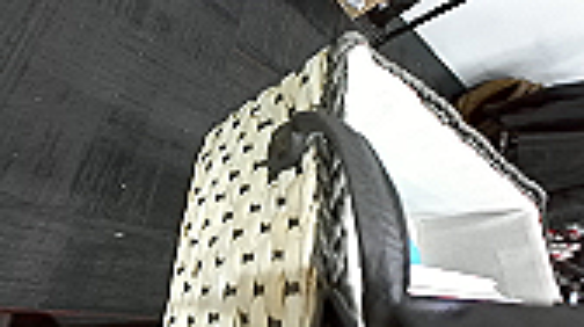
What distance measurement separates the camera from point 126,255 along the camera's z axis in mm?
694

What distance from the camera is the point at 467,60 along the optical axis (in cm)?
164.9

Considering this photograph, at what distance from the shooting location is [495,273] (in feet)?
1.317

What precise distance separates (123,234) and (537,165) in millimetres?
1518

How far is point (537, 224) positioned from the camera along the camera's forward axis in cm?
39.4

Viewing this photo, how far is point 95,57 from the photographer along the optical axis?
70.7cm

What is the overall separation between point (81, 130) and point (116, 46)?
0.730ft

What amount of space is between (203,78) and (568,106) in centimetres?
146.5

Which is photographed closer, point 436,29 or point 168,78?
point 168,78

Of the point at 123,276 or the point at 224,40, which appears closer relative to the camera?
the point at 123,276

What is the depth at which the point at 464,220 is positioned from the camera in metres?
0.433

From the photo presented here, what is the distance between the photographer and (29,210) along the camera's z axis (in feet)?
1.958

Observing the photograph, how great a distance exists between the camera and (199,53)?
0.880 metres

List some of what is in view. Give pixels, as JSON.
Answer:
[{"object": "basket", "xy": [252, 252]}, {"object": "dark handles", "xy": [366, 200]}]

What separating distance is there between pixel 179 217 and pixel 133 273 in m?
0.159

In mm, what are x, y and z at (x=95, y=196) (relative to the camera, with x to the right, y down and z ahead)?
(-415, 53, 670)

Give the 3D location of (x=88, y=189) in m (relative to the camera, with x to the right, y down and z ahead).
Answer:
(-0.427, 0.037, 0.664)

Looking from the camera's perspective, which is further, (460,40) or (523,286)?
(460,40)
